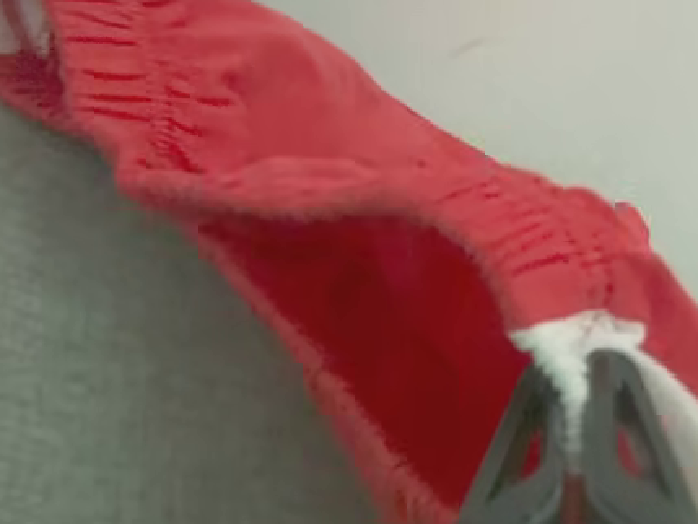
Q1. Taking pixel (x=5, y=244) as the closer one, how much farther is pixel (x=672, y=64)?
Options: 8 inches | 18 inches | 12 inches | 25 inches
A1. 12 inches

Q2. quick q: pixel (x=75, y=4) farther from cam than pixel (x=261, y=435)?
Options: No | Yes
A2. Yes

Q3. How far away from the viewer does pixel (x=430, y=70) sit?
Options: 29 inches | 12 inches | 19 inches | 46 inches
A3. 19 inches

Q4. Guess how far pixel (x=635, y=147) is from the lens.
Options: 20 inches | 10 inches
A4. 20 inches

